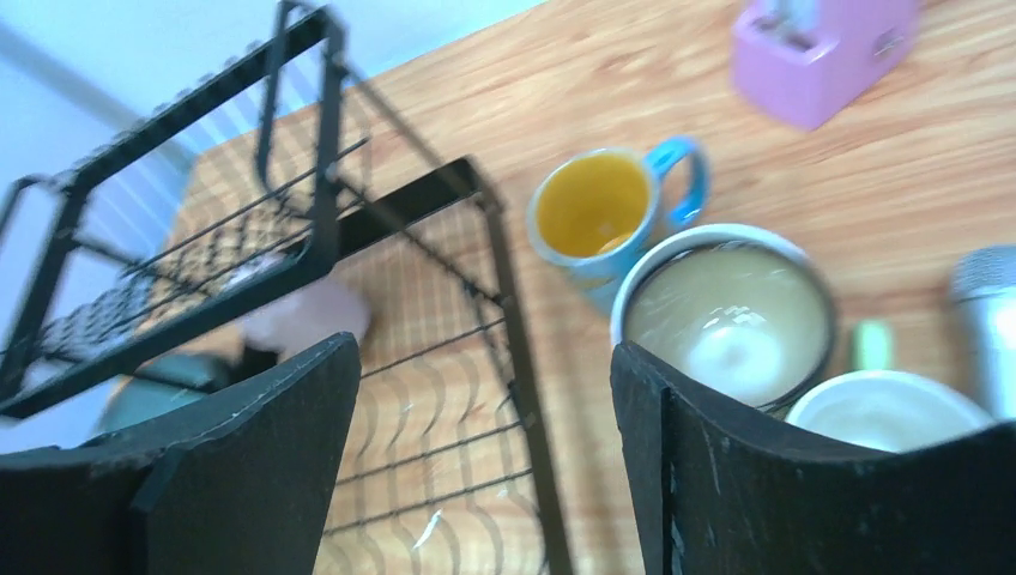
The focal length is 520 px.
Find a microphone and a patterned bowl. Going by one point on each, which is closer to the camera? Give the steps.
Microphone: pixel (989, 312), depth ≈ 27.4 cm
Patterned bowl: pixel (725, 312), depth ≈ 31.8 cm
Depths: 27.4 < 31.8
Answer: microphone
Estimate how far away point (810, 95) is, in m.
0.38
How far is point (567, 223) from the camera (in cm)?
36.2
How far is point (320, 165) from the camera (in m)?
0.25
